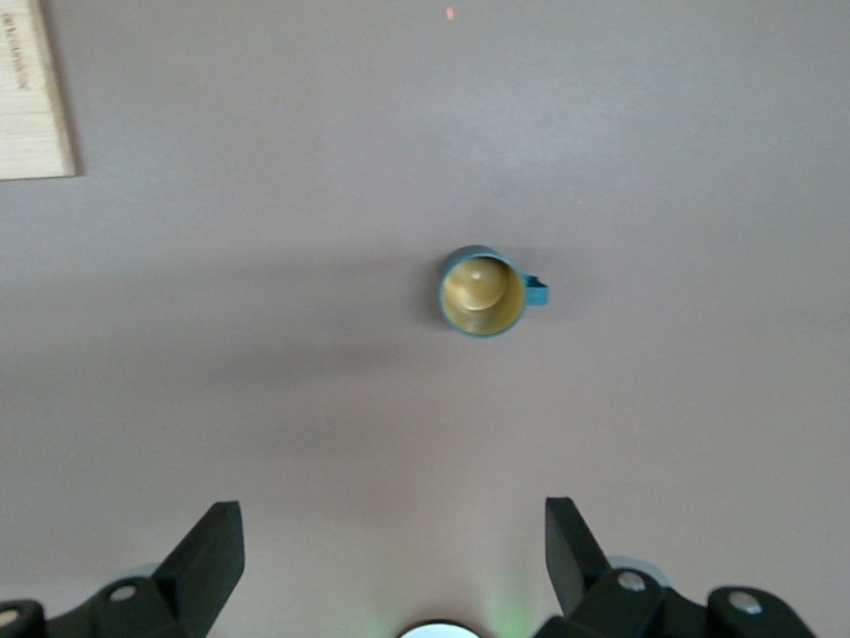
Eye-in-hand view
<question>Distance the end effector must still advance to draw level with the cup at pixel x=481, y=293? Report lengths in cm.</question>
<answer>41.0 centimetres.</answer>
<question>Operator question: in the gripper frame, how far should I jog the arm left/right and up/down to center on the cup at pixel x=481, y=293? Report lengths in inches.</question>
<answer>Right 2.9 inches and up 1.7 inches.</answer>
